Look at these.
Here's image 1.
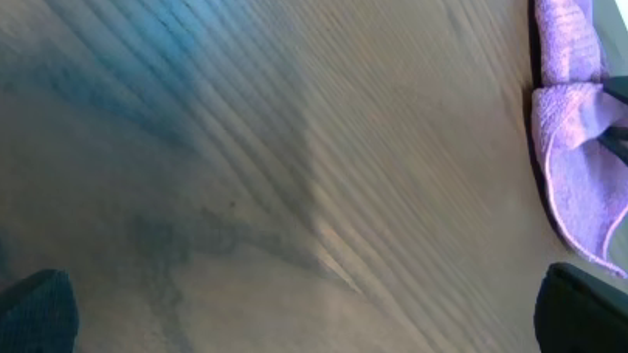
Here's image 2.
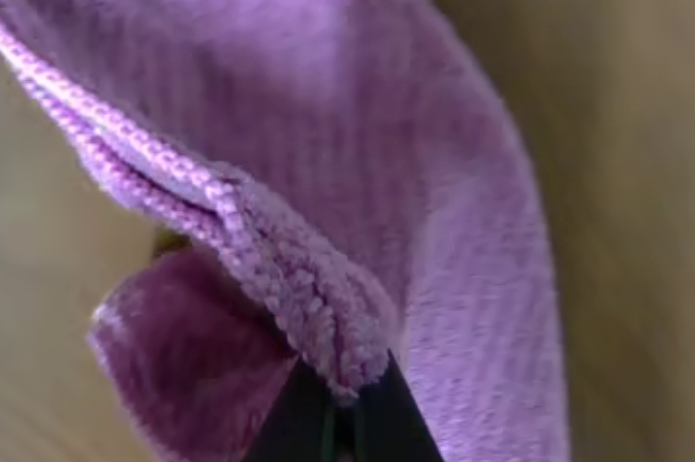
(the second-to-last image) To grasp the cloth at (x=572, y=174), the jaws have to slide right.
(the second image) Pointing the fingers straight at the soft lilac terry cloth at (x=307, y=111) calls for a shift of 1.1 cm left and 0.9 cm up.
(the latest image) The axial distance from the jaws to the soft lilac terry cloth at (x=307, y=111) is 10.3 cm.
